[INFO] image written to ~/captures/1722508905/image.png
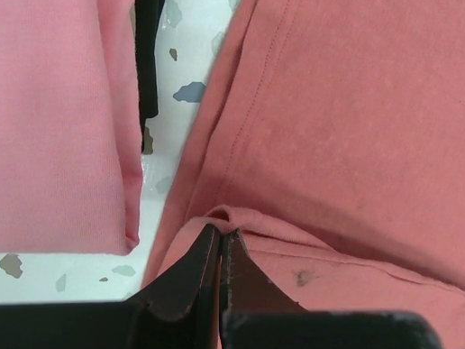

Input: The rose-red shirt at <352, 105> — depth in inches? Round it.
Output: 8 inches
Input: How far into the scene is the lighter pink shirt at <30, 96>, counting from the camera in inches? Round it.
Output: 4 inches
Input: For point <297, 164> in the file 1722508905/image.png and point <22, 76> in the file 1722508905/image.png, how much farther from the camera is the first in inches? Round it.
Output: 4 inches
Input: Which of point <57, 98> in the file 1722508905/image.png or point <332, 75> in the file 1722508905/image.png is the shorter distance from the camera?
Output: Point <57, 98> in the file 1722508905/image.png
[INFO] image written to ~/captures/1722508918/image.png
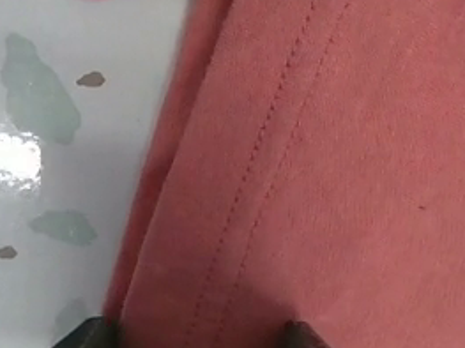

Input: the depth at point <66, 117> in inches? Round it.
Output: 5 inches
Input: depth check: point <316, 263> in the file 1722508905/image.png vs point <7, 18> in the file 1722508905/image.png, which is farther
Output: Point <316, 263> in the file 1722508905/image.png
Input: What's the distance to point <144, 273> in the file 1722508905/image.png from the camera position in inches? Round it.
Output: 9 inches
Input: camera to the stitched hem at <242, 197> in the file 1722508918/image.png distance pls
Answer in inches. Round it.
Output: 6 inches
